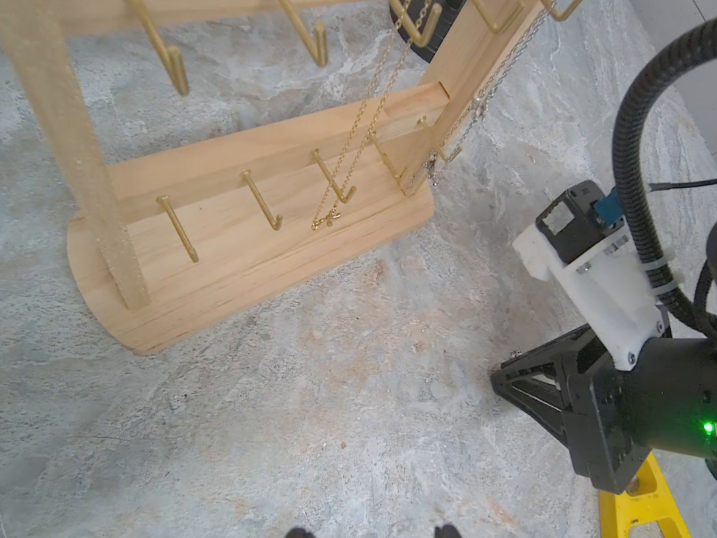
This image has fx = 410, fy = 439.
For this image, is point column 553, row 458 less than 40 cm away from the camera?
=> Yes.
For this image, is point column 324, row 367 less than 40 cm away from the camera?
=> Yes.
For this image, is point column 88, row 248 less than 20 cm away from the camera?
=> No.
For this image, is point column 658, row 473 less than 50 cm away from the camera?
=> Yes.
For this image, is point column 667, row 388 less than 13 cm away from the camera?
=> No.
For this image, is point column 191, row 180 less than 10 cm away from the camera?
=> No.
